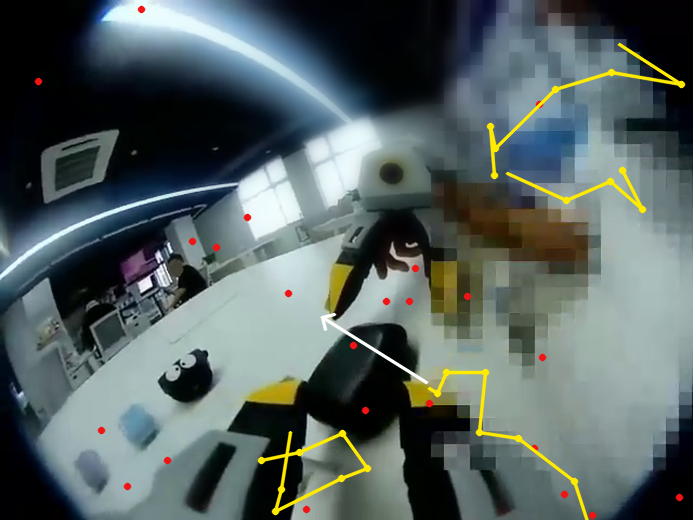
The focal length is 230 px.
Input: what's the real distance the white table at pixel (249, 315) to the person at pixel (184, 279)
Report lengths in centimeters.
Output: 240cm
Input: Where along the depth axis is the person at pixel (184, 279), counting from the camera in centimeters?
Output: 208cm
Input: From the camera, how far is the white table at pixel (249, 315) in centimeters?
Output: 39cm
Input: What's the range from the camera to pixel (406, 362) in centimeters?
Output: 16cm
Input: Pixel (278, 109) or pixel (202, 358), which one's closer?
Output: pixel (202, 358)
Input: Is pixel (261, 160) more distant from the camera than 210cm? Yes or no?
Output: yes
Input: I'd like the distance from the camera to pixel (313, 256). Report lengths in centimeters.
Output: 72cm
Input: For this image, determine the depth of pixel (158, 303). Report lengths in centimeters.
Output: 250cm
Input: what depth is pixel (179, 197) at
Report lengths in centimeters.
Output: 371cm
